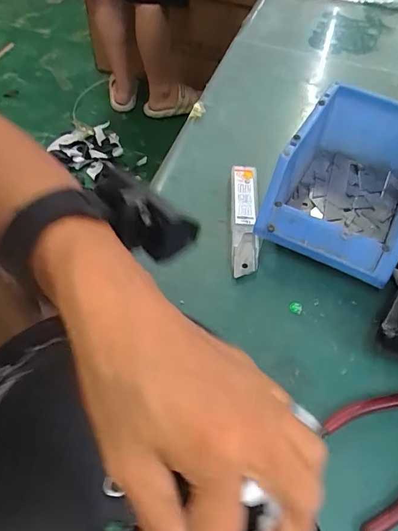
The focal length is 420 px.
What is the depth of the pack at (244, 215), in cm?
38.6
